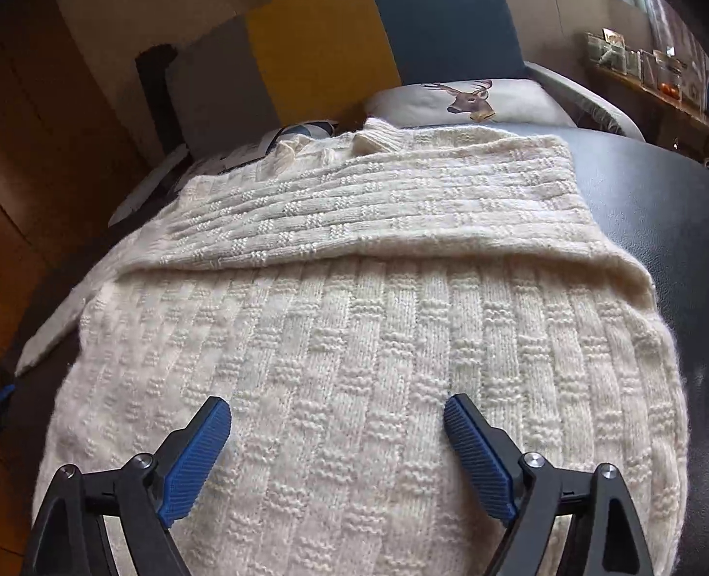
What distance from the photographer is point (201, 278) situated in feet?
0.68

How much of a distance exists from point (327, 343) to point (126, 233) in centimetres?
49.0

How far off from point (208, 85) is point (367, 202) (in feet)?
3.03

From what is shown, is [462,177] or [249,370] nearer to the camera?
[249,370]

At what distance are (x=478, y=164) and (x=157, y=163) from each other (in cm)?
156.3

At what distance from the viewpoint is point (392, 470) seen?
0.10 metres

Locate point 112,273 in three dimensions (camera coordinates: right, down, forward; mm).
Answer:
(-282, -23, 268)

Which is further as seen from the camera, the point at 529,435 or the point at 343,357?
the point at 343,357

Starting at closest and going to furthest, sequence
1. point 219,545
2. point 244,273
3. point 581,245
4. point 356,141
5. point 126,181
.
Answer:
point 219,545 < point 581,245 < point 244,273 < point 356,141 < point 126,181

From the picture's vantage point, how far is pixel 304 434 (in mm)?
113

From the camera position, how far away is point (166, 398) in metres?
0.14

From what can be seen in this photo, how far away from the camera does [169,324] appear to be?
0.18 metres

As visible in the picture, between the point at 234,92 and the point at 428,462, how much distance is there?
3.336 ft

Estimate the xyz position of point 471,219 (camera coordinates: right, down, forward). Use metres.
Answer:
(0.069, -0.041, 0.164)

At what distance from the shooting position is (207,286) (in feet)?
0.65

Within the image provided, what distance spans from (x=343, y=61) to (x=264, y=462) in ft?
2.91

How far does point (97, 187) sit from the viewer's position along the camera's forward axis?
0.91 m

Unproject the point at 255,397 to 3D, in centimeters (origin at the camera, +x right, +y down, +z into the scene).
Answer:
(-4.6, 5.1, 12.9)

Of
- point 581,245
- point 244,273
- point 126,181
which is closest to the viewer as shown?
point 581,245

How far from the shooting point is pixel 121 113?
0.94 metres

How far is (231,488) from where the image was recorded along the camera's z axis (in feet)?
0.33

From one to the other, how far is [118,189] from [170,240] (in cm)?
128.2

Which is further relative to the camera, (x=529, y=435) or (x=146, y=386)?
(x=146, y=386)
